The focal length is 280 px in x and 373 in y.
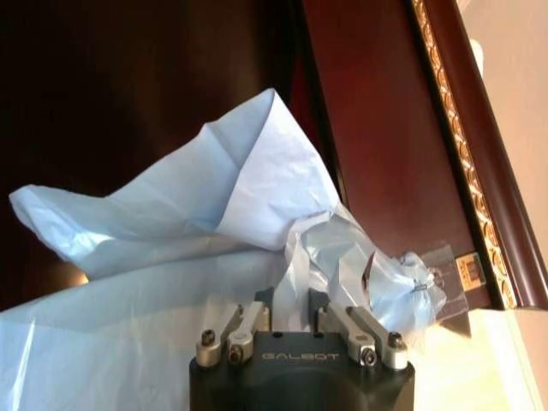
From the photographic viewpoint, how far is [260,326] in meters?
0.159

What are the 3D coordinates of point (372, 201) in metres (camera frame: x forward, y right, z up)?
(0.299, 0.100, 0.006)

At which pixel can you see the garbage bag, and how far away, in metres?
[213, 223], 0.268 metres

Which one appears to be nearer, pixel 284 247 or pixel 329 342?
pixel 329 342

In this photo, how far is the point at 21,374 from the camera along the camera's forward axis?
0.260 metres

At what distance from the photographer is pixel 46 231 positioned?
268mm

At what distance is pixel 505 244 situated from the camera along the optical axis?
10.73 inches

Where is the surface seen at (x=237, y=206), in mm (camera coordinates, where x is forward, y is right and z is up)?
(237, -35, 1)

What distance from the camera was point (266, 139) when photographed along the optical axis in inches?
8.18

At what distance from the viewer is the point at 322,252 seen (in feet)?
0.859

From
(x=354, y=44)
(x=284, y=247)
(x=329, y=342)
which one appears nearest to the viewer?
(x=329, y=342)

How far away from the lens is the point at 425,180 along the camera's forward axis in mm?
306

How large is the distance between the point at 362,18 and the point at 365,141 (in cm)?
12.0

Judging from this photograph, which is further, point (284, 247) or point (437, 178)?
point (437, 178)

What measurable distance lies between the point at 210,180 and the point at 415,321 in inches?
8.39

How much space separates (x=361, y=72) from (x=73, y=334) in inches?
14.32

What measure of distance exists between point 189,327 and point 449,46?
36.6 cm

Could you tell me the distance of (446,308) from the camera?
28.1 centimetres
